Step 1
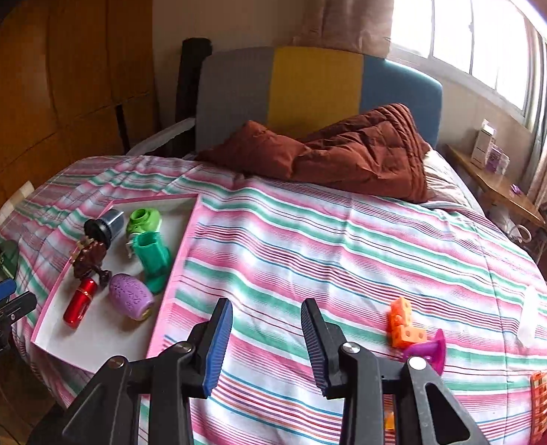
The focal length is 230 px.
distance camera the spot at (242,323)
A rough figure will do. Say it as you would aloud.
twenty-two centimetres
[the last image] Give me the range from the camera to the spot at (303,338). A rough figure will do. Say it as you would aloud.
twenty-two centimetres
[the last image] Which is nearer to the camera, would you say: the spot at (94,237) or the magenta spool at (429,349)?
the magenta spool at (429,349)
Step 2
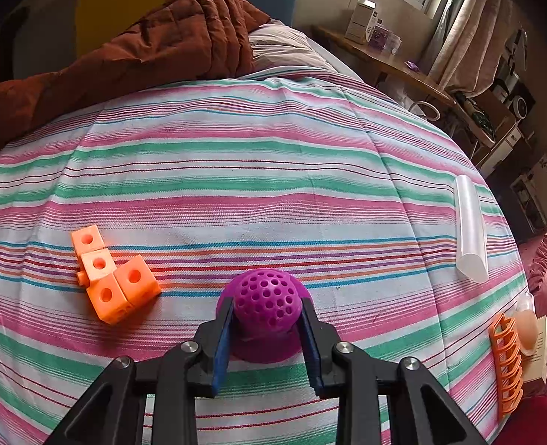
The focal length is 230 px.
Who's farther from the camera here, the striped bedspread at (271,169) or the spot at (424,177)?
the spot at (424,177)
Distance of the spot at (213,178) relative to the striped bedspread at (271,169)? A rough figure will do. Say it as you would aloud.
five centimetres
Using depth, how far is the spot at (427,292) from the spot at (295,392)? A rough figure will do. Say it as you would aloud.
thirteen centimetres
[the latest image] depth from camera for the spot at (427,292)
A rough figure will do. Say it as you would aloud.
fifteen centimetres
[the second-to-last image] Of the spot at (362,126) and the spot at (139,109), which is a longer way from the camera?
the spot at (139,109)
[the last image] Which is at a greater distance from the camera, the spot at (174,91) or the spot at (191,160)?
the spot at (174,91)
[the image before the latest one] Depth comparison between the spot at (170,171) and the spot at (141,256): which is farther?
the spot at (170,171)
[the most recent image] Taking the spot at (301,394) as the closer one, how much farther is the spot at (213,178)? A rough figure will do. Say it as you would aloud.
seven centimetres
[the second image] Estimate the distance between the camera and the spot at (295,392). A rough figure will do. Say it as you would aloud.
ten centimetres
